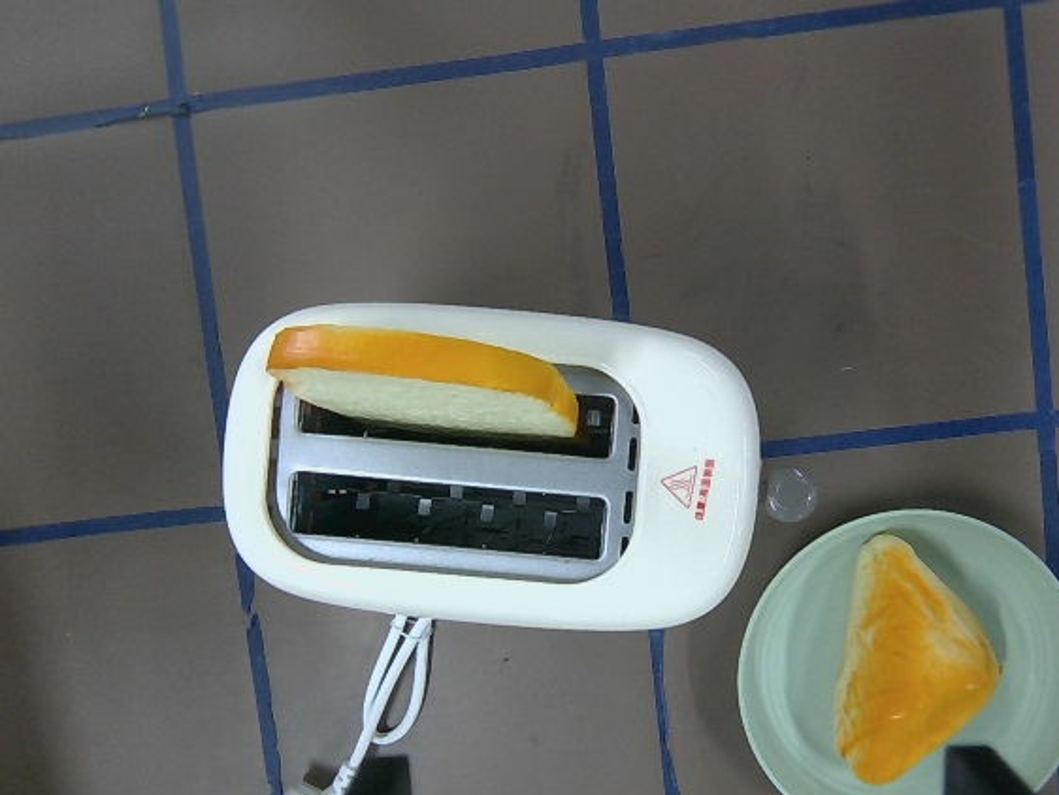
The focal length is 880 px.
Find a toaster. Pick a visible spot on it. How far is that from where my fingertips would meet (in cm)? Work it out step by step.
Where the fingertips would meet: pixel (671, 767), depth: about 16.0 cm
Toaster: pixel (617, 526), depth: about 36.0 cm
Ahead = object depth - fingertip depth = 36.0 - 16.0 = 20.0 cm
Right of the fingertips: about -0.8 cm
Down from the fingertips: about -2.7 cm
Straight-line distance = sqrt(ahead^2 + right^2 + down^2) = sqrt(20.0^2 + (-0.8)^2 + (-2.7)^2) = 20.2 cm
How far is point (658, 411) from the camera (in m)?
0.355
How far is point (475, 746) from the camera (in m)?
0.539
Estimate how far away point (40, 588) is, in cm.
54.1
